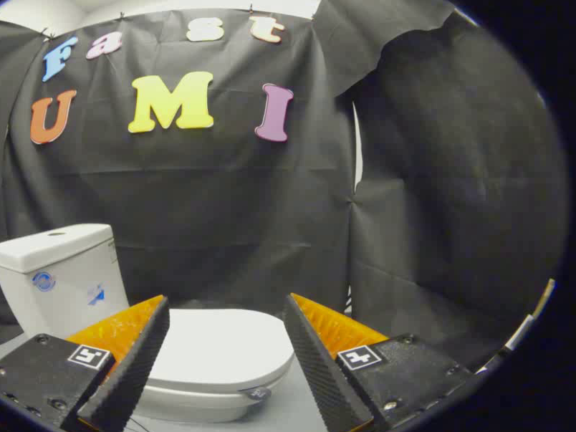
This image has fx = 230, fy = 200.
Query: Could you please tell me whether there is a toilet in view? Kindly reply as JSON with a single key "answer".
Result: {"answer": "yes"}
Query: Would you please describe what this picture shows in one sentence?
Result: A gripper with two orange and black fingers is in front of a white toilet with its lid closed, with black fabric hung behind it and colourful letters reading "Fast UMI".
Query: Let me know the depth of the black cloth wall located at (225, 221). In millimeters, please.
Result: Roughly 1032 millimeters from the viewpoint.
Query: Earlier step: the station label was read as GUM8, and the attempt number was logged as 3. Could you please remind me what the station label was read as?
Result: GUM8
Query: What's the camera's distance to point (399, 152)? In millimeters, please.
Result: Its depth is about 699 millimeters.
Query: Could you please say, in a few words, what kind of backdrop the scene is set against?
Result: Hanging black fabric
